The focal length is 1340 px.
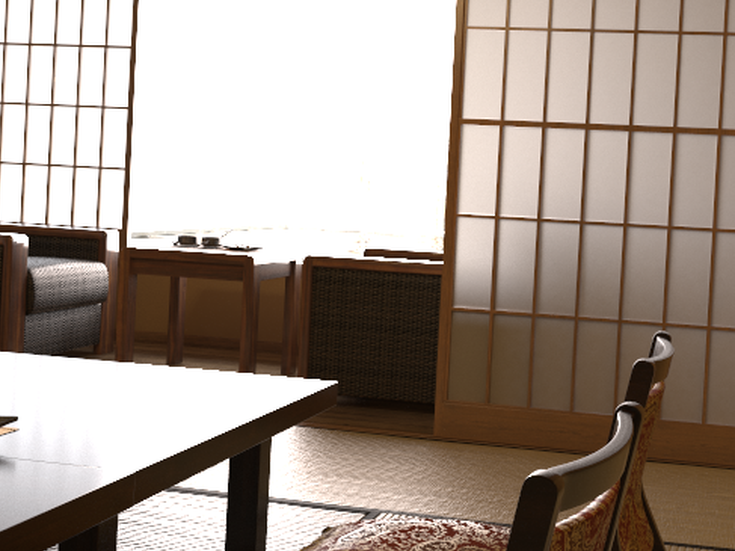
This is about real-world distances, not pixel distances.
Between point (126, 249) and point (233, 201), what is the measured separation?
7.63 m

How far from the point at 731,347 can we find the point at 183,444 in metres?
5.23

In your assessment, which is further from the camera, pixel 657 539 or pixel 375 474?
pixel 375 474

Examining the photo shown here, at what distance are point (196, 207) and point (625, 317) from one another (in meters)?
6.43

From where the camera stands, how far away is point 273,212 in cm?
1259

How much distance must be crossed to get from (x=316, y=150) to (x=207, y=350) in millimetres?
6583

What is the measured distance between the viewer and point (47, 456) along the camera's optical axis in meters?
2.07

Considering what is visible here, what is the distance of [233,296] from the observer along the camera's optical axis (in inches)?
244

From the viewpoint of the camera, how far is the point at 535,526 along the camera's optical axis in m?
1.20

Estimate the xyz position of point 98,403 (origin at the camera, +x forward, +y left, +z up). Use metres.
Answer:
(2.54, 0.50, -0.24)

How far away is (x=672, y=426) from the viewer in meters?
4.04

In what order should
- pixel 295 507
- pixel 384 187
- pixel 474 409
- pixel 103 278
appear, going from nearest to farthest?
pixel 295 507, pixel 474 409, pixel 103 278, pixel 384 187

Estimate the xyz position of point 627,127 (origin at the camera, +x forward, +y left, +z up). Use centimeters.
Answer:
(403, -79, 45)

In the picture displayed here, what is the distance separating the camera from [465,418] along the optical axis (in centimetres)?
422

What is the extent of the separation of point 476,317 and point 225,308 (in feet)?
4.39

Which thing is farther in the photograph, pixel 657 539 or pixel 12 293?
pixel 12 293

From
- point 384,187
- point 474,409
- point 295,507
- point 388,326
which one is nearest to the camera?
point 295,507

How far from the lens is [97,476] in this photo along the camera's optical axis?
1950mm

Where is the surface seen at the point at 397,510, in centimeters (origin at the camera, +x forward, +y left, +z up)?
(329, -7, -57)

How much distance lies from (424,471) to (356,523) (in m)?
1.17

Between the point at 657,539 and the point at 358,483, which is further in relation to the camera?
the point at 358,483

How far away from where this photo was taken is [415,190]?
1220 cm

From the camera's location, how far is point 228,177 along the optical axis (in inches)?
500
